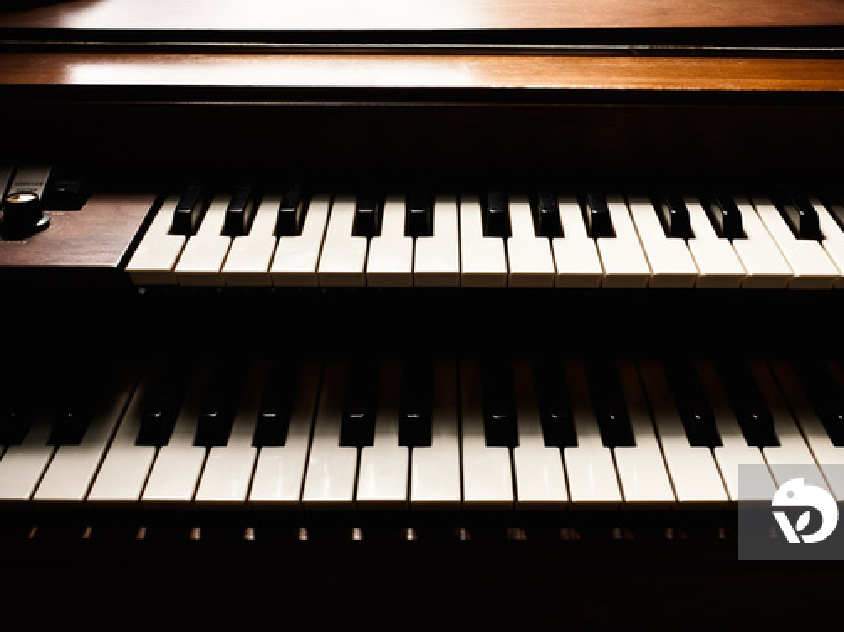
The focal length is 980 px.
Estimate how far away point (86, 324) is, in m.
0.500
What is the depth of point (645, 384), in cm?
49.6
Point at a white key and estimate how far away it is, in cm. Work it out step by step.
Pixel: (292, 451)
Edge pixels: (269, 505), (319, 362)
Span in the image = sqrt((319 - 269)**2 + (505 - 362)**2) = 151 px
True span ~ 6.9 cm
Depth = focal length * true span / span in the image = 980 * 6.9 / 151 = 44.8 cm
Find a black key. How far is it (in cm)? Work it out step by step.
Pixel: (416, 403)
Edge pixels: (415, 446), (418, 359)
Span in the image = sqrt((418 - 415)**2 + (446 - 359)**2) = 87 px
True span ~ 4.2 cm
Depth = focal length * true span / span in the image = 980 * 4.2 / 87 = 47.3 cm
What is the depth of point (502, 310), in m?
0.514
